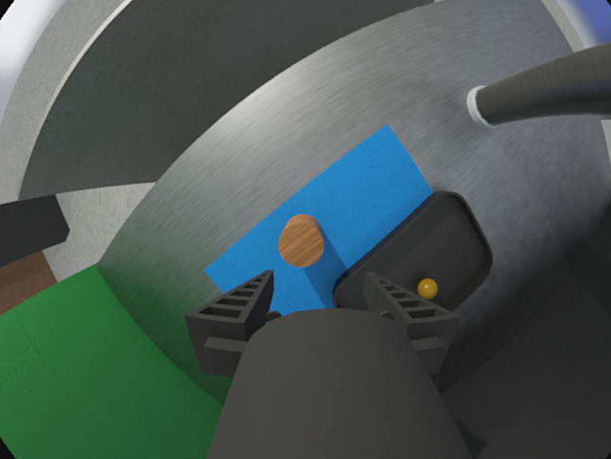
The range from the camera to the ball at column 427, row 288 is 14.6 inches.
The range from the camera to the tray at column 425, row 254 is 15.5 inches.
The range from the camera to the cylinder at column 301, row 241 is 12.3 inches.
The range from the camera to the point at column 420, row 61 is 12.5 inches.
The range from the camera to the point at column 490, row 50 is 11.5 inches.
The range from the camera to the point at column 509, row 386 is 13.5 inches.
